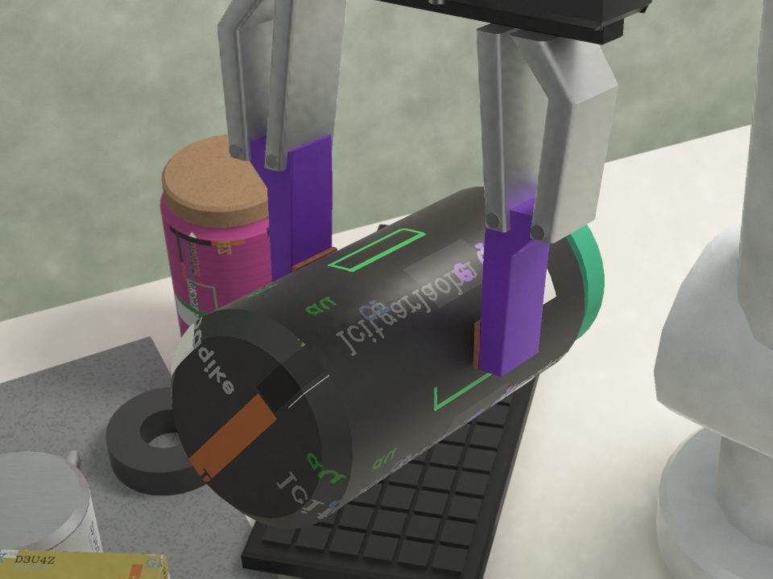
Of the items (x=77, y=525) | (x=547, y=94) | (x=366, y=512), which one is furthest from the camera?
(x=366, y=512)

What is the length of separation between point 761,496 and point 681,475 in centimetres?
6.9

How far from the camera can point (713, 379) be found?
34.05 inches

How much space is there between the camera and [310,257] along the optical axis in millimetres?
569

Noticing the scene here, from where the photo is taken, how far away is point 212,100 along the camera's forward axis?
1.438 meters

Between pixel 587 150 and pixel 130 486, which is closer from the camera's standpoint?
pixel 587 150

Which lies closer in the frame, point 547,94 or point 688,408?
point 547,94

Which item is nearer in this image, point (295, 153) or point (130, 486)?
point (295, 153)

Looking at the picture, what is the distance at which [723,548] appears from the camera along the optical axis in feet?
3.029

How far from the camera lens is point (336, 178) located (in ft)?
5.020

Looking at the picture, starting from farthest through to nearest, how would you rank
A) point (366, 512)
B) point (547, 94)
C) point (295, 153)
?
point (366, 512), point (295, 153), point (547, 94)

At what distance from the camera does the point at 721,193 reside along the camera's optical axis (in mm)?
1217

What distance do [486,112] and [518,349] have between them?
77mm

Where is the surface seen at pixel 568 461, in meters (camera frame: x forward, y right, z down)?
(1.026, 0.105, 0.100)

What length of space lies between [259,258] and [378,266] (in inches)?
19.19

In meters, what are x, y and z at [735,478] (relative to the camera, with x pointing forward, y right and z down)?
(0.914, 0.180, 0.097)

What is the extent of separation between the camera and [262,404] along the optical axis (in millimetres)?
495

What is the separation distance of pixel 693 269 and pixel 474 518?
0.196m

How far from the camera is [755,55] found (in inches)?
63.59

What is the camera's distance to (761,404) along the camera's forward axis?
85.2 cm

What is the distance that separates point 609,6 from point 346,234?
2.434 ft

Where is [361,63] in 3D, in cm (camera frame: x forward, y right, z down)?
(146.8, -2.1, -18.7)
